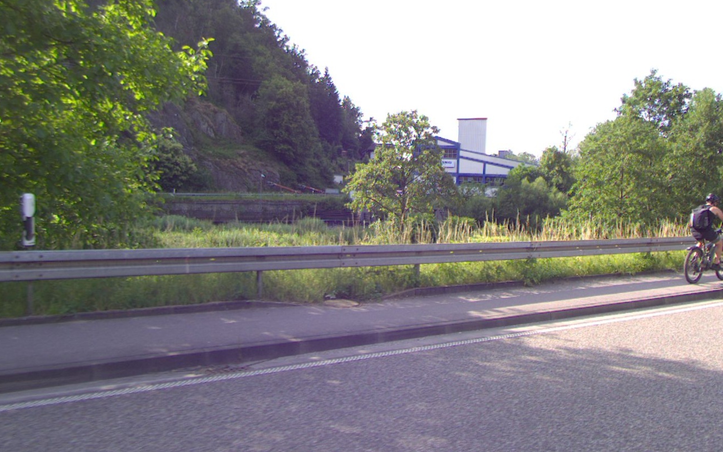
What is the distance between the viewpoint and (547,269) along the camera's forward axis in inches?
399

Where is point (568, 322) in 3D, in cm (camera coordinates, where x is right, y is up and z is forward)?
(284, -127, 746)

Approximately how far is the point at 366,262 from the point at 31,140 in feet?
16.8

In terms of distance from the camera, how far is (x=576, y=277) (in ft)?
33.9

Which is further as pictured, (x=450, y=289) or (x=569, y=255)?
(x=569, y=255)

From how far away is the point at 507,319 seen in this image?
24.8 ft

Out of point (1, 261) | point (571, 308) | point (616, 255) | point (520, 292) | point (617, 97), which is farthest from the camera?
point (617, 97)

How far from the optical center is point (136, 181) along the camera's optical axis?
9358 mm

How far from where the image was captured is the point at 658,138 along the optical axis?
39.1 meters

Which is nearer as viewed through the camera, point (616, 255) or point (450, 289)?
point (450, 289)

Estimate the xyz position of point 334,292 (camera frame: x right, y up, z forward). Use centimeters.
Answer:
(-41, -96, 830)

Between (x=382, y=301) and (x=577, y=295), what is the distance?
331cm

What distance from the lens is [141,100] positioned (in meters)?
9.64

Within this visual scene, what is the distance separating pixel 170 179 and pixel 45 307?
7709cm

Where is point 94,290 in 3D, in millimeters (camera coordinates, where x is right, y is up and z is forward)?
(-3116, -718, 6482)

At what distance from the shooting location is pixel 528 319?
767 centimetres

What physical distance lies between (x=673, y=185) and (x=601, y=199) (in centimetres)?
551

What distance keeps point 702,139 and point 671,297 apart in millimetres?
33429

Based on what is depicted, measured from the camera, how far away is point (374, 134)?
104 ft

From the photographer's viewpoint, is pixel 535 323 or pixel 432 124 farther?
pixel 432 124

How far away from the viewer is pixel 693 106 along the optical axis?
36.8 meters

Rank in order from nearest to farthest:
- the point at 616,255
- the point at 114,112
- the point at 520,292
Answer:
the point at 520,292 < the point at 114,112 < the point at 616,255

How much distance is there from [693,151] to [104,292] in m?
40.3
